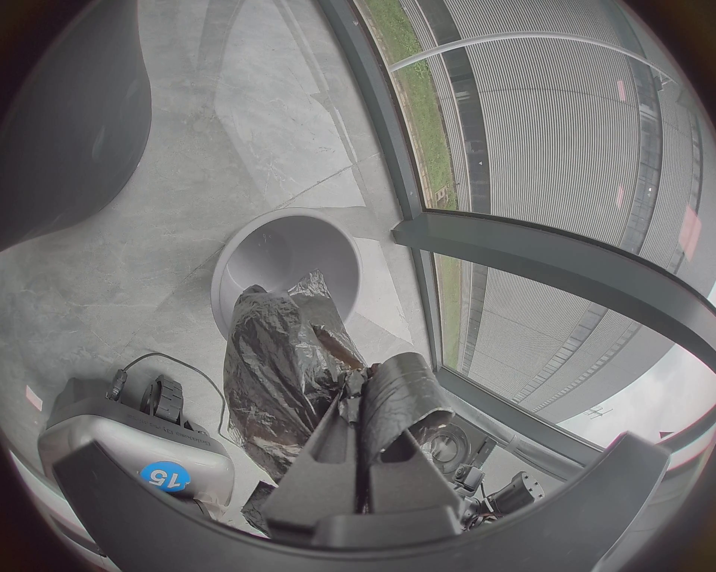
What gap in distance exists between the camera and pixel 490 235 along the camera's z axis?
0.479m

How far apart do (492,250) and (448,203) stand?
27.1 cm

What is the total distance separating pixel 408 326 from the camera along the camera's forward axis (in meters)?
1.016

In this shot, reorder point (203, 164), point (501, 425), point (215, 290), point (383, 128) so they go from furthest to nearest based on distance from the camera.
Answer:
point (501, 425) > point (383, 128) > point (203, 164) > point (215, 290)

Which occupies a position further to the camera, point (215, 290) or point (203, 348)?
point (203, 348)

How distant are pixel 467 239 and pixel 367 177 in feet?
1.150

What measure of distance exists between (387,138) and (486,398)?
1890mm

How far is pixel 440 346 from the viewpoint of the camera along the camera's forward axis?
1.362 metres

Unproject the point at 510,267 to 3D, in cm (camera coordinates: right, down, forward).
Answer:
(39.9, -5.4, 42.5)

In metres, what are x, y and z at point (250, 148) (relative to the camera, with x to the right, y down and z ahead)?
(-0.233, -0.300, 0.324)

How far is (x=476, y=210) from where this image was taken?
570 millimetres

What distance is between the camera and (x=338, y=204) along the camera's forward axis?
0.517m

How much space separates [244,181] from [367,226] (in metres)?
0.383

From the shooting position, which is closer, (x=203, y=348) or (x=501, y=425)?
(x=203, y=348)

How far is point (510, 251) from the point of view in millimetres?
411

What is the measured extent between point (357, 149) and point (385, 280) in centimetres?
47.4

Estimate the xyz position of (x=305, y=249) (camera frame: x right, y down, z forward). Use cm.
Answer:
(-10.9, -7.9, 38.9)

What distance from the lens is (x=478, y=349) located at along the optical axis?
1.131m

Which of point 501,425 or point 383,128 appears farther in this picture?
point 501,425

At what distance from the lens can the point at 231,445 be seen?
498mm

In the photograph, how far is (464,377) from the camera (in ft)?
4.956

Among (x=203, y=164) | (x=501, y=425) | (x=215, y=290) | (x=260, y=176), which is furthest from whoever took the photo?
(x=501, y=425)

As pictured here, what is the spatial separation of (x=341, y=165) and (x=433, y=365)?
1683mm
